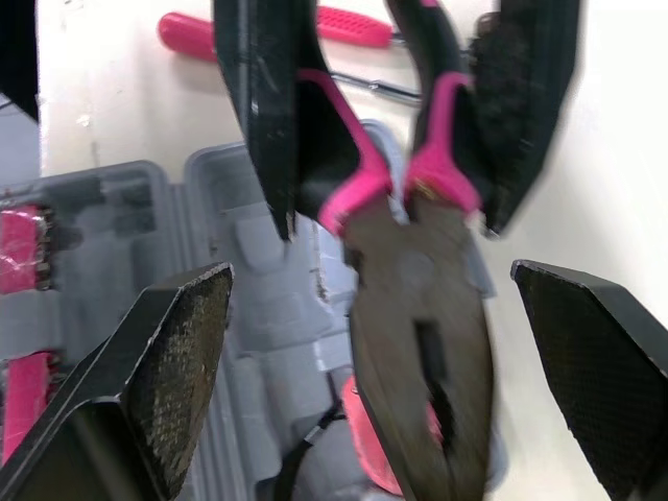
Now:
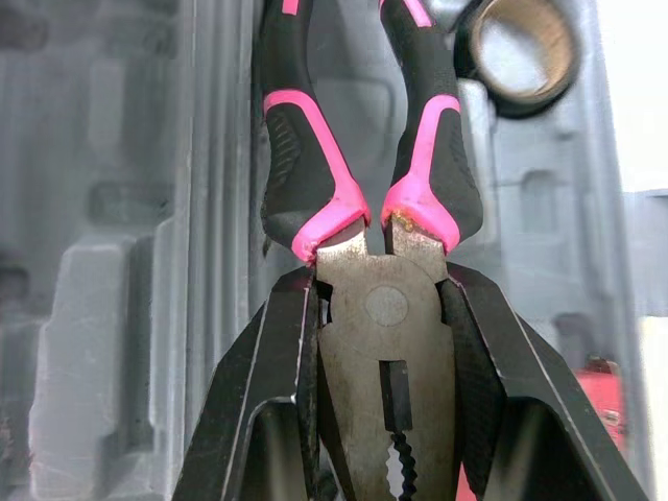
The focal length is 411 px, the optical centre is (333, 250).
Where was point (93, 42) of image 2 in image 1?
[114, 232]
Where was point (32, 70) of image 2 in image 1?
[85, 255]
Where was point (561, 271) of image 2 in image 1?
hidden
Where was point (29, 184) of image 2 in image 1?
[91, 318]
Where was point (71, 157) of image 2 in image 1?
[112, 297]
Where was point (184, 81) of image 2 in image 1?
[167, 241]
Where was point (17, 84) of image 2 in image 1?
[78, 265]
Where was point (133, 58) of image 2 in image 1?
[137, 235]
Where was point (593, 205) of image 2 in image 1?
hidden
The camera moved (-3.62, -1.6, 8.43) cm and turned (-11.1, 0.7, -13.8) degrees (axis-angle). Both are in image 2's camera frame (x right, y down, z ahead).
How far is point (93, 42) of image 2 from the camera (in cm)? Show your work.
Same point in image 1: (114, 232)
Lens distortion: small
Corrected for the turn = (114, 232) rotated by (11.1, -0.7, 13.8) degrees = (119, 95)
Shift in y = 95 − 42 = 53 px
Pixels from centre = 95 − 250 = -155 px
Depth = (focal length × move down − pixels from centre × move ahead) ÷ shift = (411 × (-1.6) − (-155) × 8.43) ÷ 53 = (-657.6 − (-1306.65)) ÷ 53 = 649.05 ÷ 53 = 12.2 cm
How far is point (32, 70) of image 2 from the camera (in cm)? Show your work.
Same point in image 1: (85, 255)
Lens distortion: small
Corrected for the turn = (85, 255) rotated by (11.1, -0.7, 13.8) degrees = (86, 112)
Shift in x = 86 − 32 = 54 px
Pixels from centre = 86 − 333 = -247 px
Depth = (focal length × move right − pixels from centre × move ahead) ÷ shift = (411 × (-3.62) − (-247) × 8.43) ÷ 54 = (-1487.82 − (-2082.21)) ÷ 54 = 594.39 ÷ 54 = 11.0 cm
